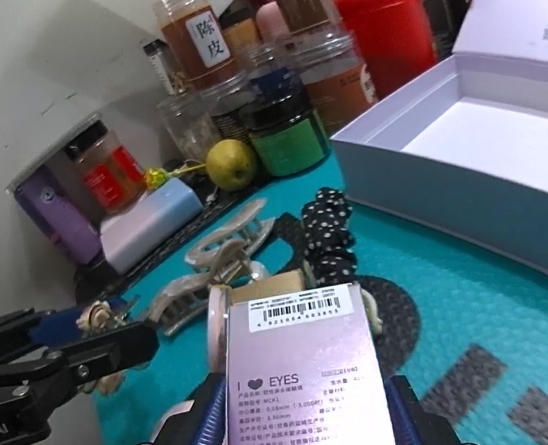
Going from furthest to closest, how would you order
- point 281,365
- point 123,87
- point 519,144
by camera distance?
point 123,87
point 519,144
point 281,365

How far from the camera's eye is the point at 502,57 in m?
0.297

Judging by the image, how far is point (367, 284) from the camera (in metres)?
0.222

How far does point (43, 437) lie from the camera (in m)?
0.091

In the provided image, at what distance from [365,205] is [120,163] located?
0.943ft

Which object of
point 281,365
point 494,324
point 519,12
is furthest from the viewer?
point 519,12

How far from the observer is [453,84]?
0.351 metres

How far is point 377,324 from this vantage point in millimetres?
186

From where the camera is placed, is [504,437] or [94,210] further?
[94,210]

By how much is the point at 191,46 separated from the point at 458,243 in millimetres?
317

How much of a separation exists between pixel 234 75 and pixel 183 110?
0.083 m

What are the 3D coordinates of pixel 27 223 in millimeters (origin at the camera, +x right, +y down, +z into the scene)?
(-334, -15, 411)

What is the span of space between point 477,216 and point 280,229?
0.159m

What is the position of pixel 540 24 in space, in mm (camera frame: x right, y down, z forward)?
(271, -233, 270)

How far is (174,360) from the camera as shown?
0.235 m

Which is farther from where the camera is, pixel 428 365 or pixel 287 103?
pixel 287 103

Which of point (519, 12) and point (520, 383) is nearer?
point (520, 383)

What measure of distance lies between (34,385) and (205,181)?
36.4 centimetres

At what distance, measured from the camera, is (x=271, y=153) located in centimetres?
35.4

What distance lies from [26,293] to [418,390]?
1.678 ft

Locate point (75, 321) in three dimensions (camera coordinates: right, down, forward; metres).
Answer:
(-0.112, 0.050, 0.174)

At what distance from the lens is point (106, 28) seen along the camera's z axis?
38.8 centimetres

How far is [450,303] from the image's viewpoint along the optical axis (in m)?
0.186
